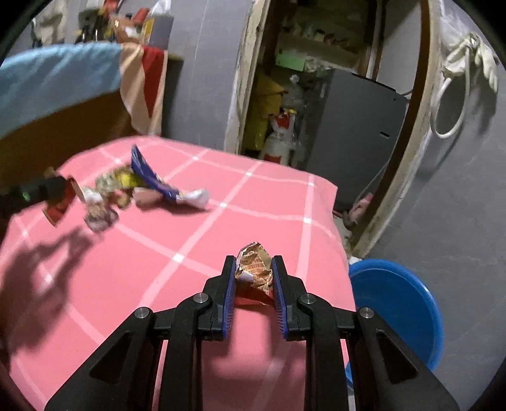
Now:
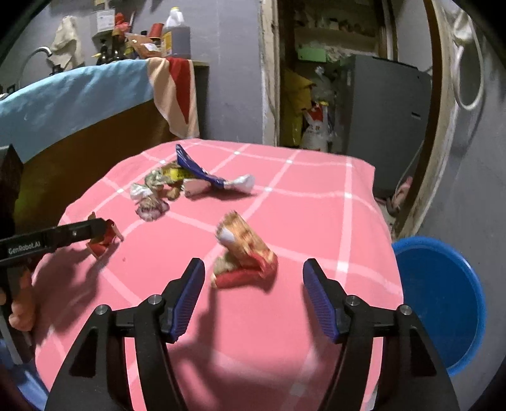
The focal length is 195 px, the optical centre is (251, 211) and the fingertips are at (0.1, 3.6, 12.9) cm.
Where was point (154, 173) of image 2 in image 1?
[105, 178]
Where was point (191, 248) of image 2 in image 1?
[137, 271]
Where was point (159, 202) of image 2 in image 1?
[107, 212]
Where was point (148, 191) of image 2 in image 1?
[98, 197]
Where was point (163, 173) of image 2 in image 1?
[115, 177]
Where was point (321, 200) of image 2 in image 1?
[278, 223]
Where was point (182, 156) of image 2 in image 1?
[136, 161]
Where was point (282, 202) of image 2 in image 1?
[236, 221]
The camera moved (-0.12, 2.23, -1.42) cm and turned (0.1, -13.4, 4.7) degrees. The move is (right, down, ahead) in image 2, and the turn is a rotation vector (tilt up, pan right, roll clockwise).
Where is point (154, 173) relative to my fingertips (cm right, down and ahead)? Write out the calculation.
Match in image 1: (105, 178)
Lens distortion: noticeable, but triangulation still works here
Without the rotation = (105, 178) rotated by (-0.1, 13.4, -4.7) degrees = (165, 191)
Disparity in y = 191 - 173 = 18 px
Pixels from centre = 191 - 211 = -20 px
Depth = (focal length * move down - pixels from centre * move ahead) / disparity = (195 * 2.23 - (-20) * (-1.42)) / 18 = (434.85 - 28.4) / 18 = 406.45 / 18 = 22.6 cm
Right of the camera ≈ -12.5 cm
Down from the camera ≈ -4.8 cm
Offset = (right, down, depth) - fingertips = (-12.5, -4.8, 22.6) - (0.1, 3.6, 12.9) = (-12.6, -8.4, 9.7) cm
Would the fingertips close on that exact spot? no
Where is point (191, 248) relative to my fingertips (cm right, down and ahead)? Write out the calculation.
Match in image 1: (137, 271)
Lens distortion: too large to triangulate
Depth ≈ 17.2 cm
Right of the camera ≈ -5.6 cm
Down from the camera ≈ 3.5 cm
Offset = (right, down, depth) - fingertips = (-5.6, 3.5, 17.2) - (0.1, 3.6, 12.9) = (-5.7, -0.1, 4.3) cm
Would the fingertips close on that exact spot? no
